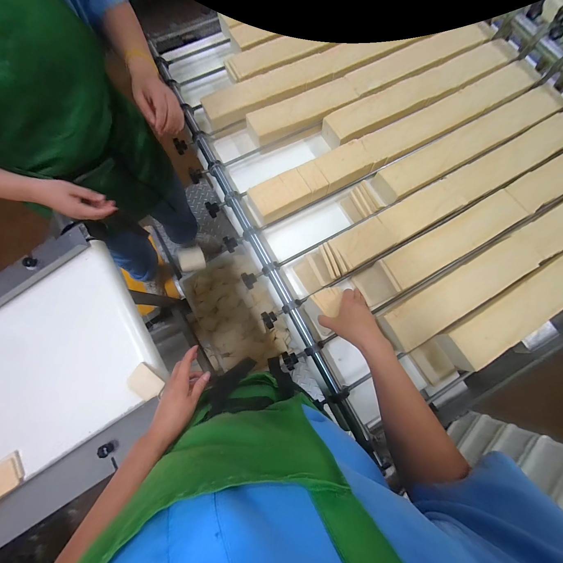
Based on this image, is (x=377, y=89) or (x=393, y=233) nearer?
(x=393, y=233)

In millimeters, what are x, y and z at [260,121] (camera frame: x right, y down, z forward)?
(-51, -393, 596)

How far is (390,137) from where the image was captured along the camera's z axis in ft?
1.903

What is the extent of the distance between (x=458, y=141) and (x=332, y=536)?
29.79 inches

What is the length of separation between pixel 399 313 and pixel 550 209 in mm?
410

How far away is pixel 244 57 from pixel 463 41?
22.87 inches

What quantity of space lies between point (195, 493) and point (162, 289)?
4.671ft

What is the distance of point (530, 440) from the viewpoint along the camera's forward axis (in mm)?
1004

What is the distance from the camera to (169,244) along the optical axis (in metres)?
1.520

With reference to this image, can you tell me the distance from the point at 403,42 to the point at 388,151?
0.351 m

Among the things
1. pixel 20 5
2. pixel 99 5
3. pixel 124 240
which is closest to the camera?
pixel 20 5

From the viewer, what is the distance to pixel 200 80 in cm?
68.6

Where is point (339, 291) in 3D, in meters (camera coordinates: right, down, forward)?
(0.115, 0.021, 0.478)

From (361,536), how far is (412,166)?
638 mm

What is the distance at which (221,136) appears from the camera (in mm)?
646

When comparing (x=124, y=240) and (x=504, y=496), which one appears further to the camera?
(x=124, y=240)

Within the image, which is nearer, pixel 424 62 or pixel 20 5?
pixel 20 5

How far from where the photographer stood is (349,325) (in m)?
0.393

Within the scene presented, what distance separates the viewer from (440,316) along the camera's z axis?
46.8 cm

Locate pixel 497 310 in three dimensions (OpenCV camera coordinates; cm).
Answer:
(41.0, 5.5, 46.1)

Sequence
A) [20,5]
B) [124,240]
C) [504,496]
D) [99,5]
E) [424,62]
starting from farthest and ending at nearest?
[124,240]
[424,62]
[99,5]
[20,5]
[504,496]

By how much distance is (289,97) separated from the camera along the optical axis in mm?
607

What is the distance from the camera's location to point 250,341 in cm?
126.3
